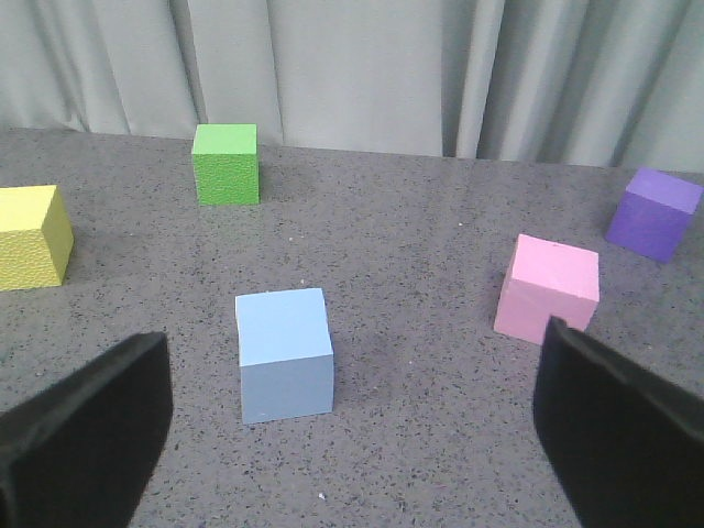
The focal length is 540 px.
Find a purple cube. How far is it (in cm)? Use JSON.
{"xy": [656, 209], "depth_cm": 50.1}
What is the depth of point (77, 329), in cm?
41.5
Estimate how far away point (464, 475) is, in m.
0.34
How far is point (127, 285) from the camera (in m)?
0.46
